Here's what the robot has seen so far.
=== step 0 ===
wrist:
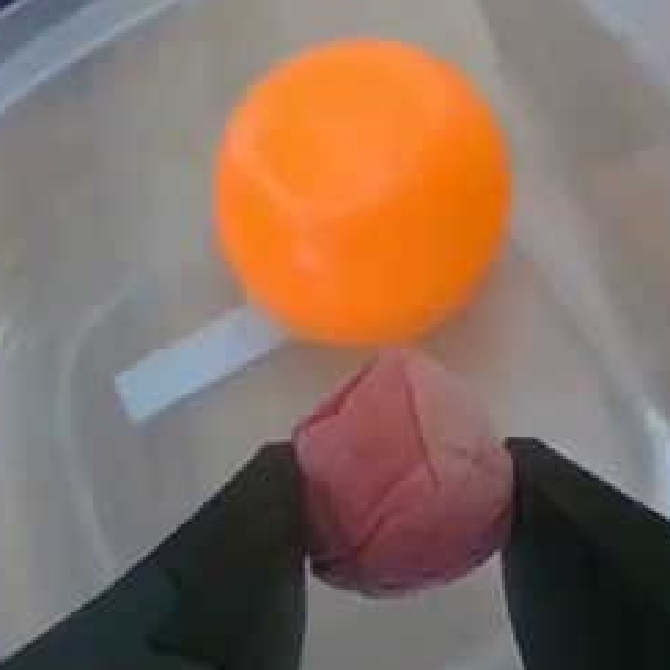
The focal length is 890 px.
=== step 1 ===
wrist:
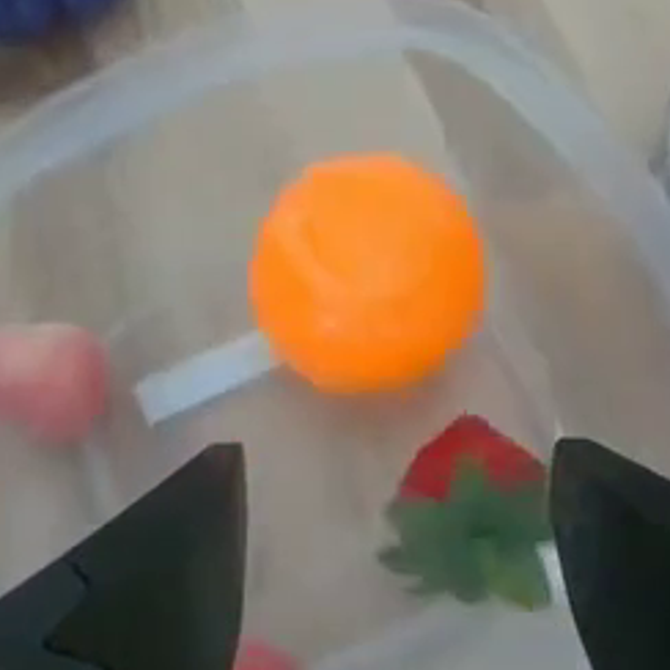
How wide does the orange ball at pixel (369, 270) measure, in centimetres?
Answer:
about 5.2 centimeters
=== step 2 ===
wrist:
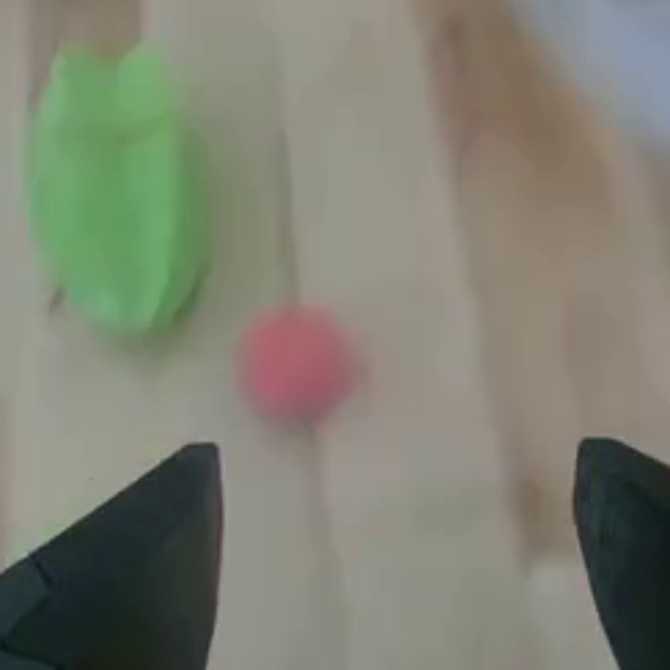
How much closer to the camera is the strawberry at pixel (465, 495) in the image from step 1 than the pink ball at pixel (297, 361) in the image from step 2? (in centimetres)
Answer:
3.2 centimeters
